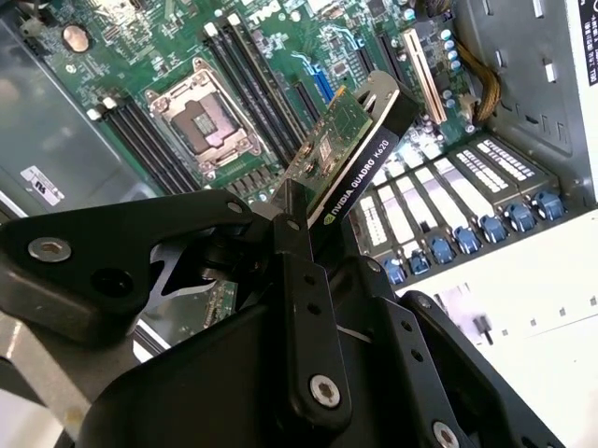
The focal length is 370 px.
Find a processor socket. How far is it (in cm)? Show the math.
Pixel: (198, 109)
Endpoints: (176, 83), (231, 161)
Span in the image = √((231 - 176)² + (161 - 83)²) = 95 px
Physical span ≈ 8.6 cm
Distance = focal length × physical span / span in the image = 370 × 8.6 / 95 = 33.5 cm
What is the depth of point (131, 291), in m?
0.070
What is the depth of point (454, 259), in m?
0.270
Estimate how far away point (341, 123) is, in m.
0.146
